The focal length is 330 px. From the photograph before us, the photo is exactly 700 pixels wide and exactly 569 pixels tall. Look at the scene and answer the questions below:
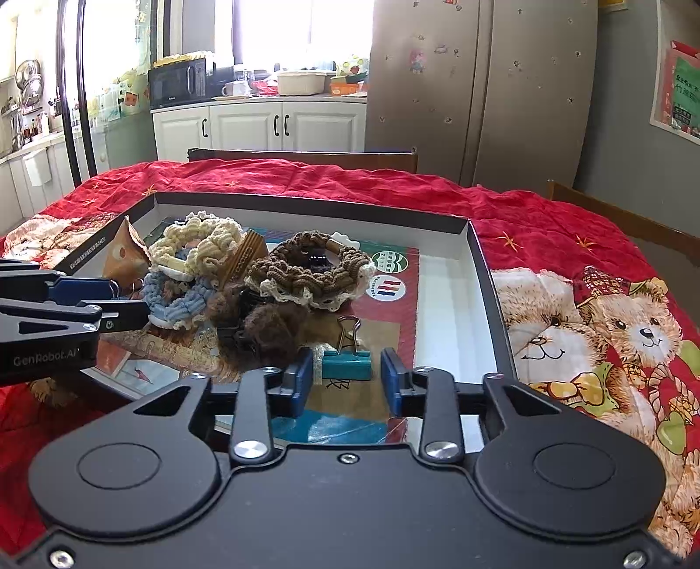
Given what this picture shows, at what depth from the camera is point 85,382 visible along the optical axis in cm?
11.7

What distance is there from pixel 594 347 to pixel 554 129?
47.81 inches

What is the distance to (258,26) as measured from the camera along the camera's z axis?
161.0 centimetres

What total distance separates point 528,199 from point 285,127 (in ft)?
4.732

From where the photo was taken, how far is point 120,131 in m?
1.541

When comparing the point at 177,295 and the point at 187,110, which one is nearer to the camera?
the point at 177,295

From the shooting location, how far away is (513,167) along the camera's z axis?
1.132 meters

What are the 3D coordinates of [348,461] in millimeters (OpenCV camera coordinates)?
(0, 35, 54)

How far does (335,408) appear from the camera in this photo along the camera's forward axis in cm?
15.4

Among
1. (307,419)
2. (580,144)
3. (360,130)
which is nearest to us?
(307,419)

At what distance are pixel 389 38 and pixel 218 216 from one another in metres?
1.073

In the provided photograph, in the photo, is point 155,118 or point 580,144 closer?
point 580,144

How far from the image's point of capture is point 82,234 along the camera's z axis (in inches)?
11.91

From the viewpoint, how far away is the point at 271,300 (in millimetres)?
157

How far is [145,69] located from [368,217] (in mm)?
2257

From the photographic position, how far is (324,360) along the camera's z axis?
0.551 feet

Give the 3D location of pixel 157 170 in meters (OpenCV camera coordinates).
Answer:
(-0.305, -0.168, 0.438)

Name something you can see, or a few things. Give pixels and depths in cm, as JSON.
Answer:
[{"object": "teal clip", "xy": [347, 366], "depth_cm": 16.7}, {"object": "box", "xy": [490, 302], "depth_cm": 18.2}]
